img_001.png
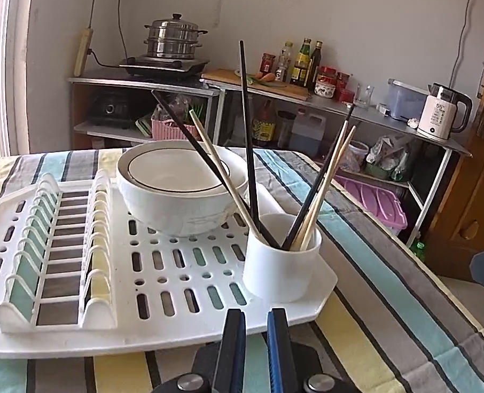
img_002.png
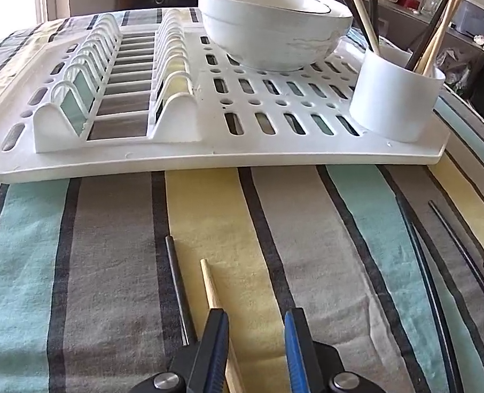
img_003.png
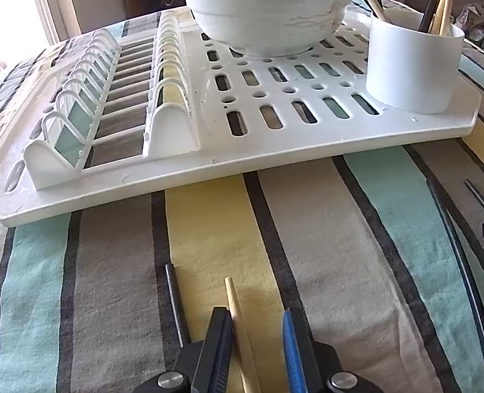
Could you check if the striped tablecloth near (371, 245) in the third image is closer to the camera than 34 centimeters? yes
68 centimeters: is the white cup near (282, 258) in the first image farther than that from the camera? no
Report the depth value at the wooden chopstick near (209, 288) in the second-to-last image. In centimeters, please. 14.0
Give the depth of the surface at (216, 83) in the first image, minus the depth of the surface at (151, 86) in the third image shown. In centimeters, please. 102.8
